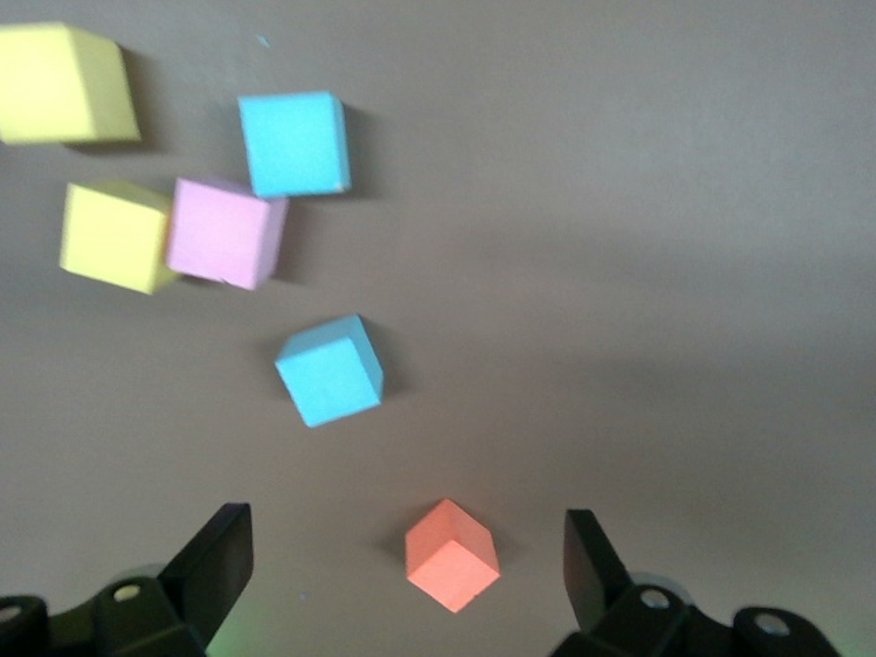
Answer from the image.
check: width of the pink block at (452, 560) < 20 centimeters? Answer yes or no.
yes
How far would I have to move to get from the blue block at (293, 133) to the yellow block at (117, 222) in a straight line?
Looks like 13.5 centimeters.
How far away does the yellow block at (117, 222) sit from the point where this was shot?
35.5 centimeters, roughly.
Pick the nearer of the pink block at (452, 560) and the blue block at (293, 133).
The blue block, it seems.
